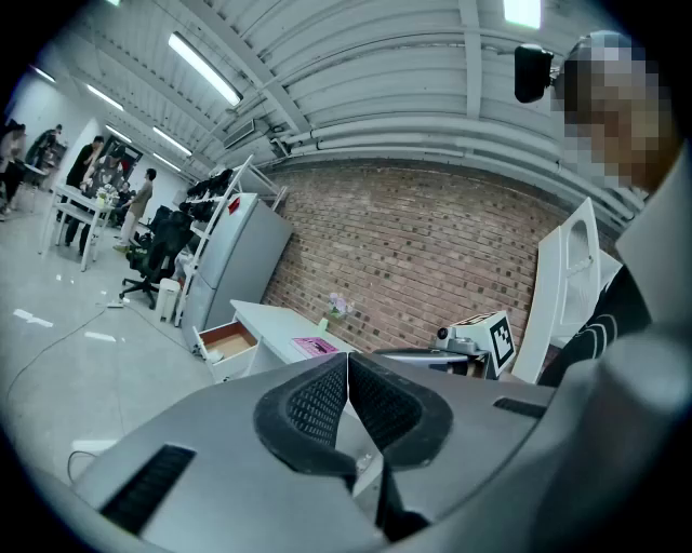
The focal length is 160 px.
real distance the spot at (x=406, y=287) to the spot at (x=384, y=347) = 0.47 meters
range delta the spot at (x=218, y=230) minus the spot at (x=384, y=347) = 0.19 meters
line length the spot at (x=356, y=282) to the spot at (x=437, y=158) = 1.53 meters
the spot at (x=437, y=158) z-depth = 1.34 meters
